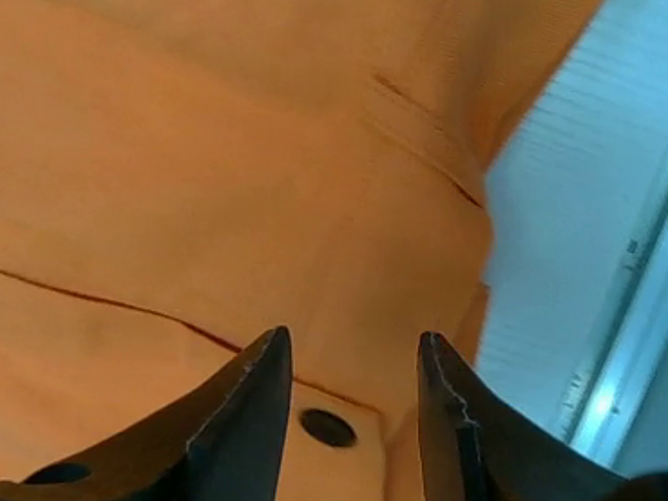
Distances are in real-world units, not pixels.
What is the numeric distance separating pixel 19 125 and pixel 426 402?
17.2 centimetres

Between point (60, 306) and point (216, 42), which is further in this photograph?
point (60, 306)

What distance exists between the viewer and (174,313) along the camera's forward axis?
242 mm

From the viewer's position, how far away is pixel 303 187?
0.208 meters

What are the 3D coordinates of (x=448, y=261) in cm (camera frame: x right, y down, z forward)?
(3.2, 0.3, 19.6)

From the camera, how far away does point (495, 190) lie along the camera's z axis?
0.792 ft

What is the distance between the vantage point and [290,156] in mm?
209

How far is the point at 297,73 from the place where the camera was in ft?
0.647

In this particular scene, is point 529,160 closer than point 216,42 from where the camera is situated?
No

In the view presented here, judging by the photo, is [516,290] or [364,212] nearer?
[364,212]

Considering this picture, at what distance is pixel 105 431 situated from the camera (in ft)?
0.874

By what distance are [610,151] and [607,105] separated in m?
0.015

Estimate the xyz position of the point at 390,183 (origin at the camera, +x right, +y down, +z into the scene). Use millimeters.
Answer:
(15, -18, 192)

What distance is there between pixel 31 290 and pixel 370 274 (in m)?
0.119

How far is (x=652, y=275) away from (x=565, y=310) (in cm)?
4.0

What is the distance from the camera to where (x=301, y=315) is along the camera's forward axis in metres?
0.219

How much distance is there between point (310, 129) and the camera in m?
0.205

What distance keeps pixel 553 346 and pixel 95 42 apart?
0.598ft

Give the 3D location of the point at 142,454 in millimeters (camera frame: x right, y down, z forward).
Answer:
(-22, 24, 84)

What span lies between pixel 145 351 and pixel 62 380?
0.034 metres

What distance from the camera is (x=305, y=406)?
236 millimetres
